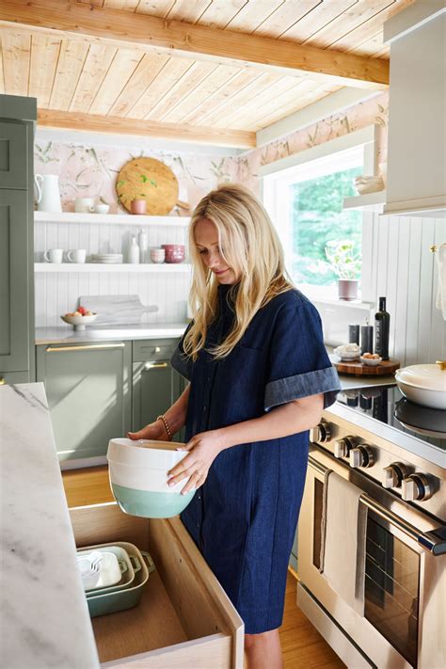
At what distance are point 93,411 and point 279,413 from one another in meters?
2.59

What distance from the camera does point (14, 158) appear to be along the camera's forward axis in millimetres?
3100

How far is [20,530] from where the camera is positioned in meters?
0.67

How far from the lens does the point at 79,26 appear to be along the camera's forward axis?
2.13 m

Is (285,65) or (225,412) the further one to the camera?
(285,65)

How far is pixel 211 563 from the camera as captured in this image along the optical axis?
1.48m

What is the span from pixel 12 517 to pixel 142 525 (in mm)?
846

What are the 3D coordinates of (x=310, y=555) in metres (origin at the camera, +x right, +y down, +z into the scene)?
(0.33, 0.82, 2.07)

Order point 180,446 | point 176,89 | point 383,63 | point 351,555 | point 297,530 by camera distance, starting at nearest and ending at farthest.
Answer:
point 180,446 → point 351,555 → point 297,530 → point 383,63 → point 176,89

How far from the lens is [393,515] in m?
1.61

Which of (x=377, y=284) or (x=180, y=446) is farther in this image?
(x=377, y=284)

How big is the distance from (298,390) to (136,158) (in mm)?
3492

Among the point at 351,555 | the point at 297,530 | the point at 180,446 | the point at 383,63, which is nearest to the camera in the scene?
the point at 180,446

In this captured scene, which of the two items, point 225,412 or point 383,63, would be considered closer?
point 225,412

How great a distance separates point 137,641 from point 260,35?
7.60 feet

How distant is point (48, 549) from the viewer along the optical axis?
0.63 metres

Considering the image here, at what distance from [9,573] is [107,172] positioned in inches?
160

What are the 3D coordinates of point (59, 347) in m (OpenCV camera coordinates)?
(-1.04, 0.08, 3.56)

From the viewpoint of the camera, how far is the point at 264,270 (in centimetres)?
143

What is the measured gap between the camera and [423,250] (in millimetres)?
2537

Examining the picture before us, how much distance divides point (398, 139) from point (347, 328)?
1.34 m

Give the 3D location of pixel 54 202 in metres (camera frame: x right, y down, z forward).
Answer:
(-1.18, -0.92, 3.93)

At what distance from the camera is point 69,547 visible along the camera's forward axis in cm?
64
